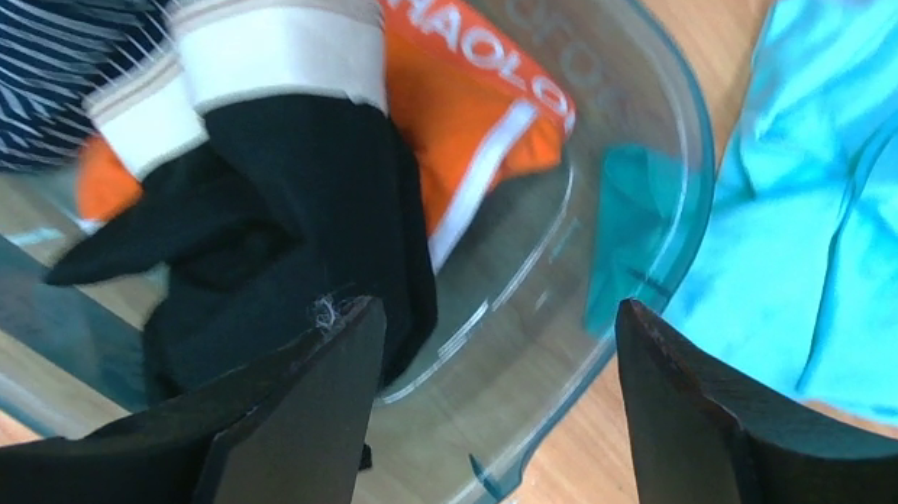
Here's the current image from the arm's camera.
If the beige waistband near (286, 45) were dragged vertically to the bottom of the photo, would the bottom-right quarter contain it? No
Should someone who says the beige waistband near (286, 45) appears right of the gripper in the wrist camera view be corrected? Yes
